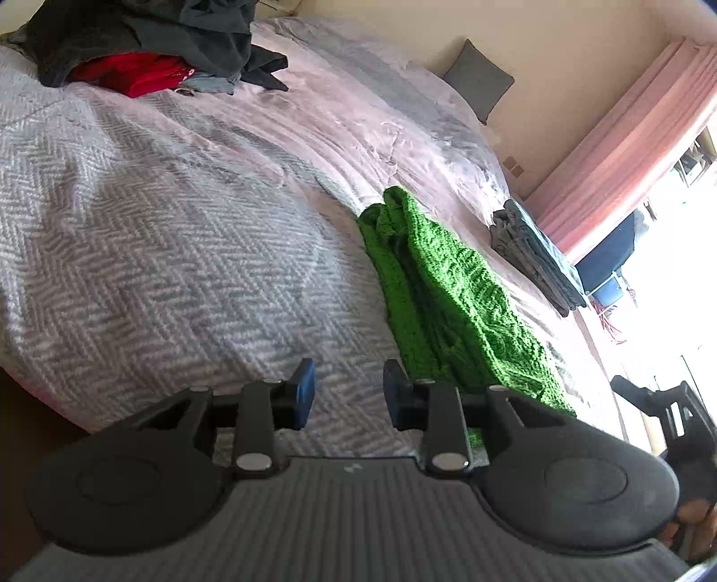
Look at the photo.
How far off is the grey-and-white herringbone bedspread at 156,224 from whoever took this picture? I need it in mm. Number only. Answer: 171
Tell me how far into the scene the grey cushion at 479,78 sits, measured from the camera. I need it in mm. Number only. Answer: 1657
Point 457,145 is how far from the camera? I need it in mm. Number only. Answer: 1377
Hey, which is nearer the camera, the bright green knit sweater at 447,295 or point 273,152? Answer: bright green knit sweater at 447,295
How far apart are the bright green knit sweater at 447,295 and the grey cushion at 479,78 in real space, point to point? I need it in mm. Number only. Answer: 2044
So how far away from us is point 107,290 in this picture? I need it in mm. Number only. Answer: 139
Distance of point 129,343 from the lens? I need it in mm. Number only. Answer: 135
Given point 403,346 and point 199,397, return the one farther from the camera. Answer: point 403,346
